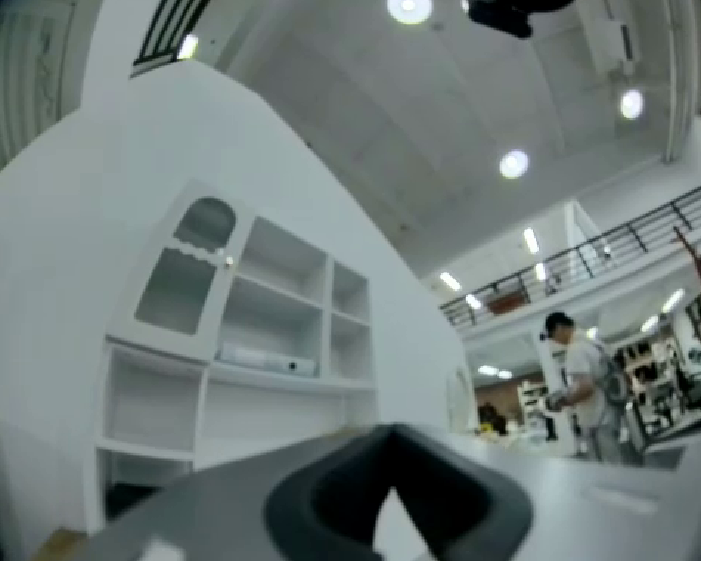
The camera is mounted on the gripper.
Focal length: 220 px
Of the point at (188, 269) and point (551, 307), which has the smaller depth?
Answer:
the point at (188, 269)
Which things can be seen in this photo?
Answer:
A white shelving unit, a person in a cap, ceiling lights, a dark railing, a grey surface and dark gripper parts are in view.
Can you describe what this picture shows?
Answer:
A tilted wide-angle view of a large white room with a mostly empty white shelving unit on the left, a person standing on the right, and a railed upper level under a high ceiling with lights.
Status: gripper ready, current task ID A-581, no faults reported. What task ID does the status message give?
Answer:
Task ID A-581
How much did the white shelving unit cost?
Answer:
The photo can't tell us what the shelving unit cost.
Tell me the distance between the camera and point (362, 378). Answer in m.
Answer:
around 1.00 metres
Please compute the straight-line distance between the point at (188, 269) and point (362, 378). Answer in m.
Answer:
around 0.84 metres
